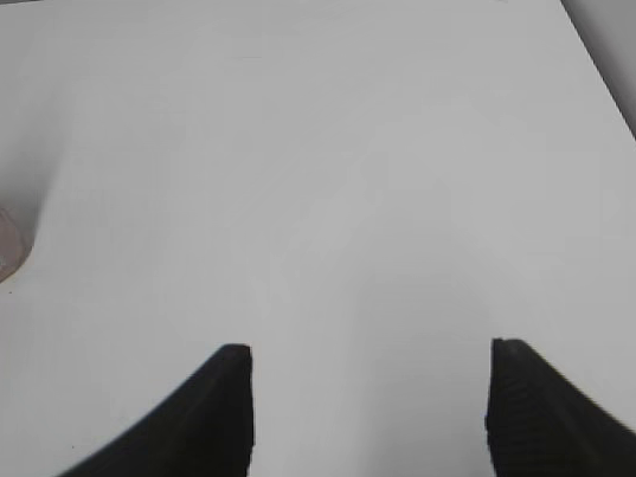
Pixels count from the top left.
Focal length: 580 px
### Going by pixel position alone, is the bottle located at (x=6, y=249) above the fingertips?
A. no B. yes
B

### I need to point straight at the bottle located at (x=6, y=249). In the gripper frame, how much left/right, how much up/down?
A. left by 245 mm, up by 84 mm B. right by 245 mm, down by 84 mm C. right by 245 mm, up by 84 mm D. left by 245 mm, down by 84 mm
D

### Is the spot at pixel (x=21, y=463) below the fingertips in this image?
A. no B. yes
B

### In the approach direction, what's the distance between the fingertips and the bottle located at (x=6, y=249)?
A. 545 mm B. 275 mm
B

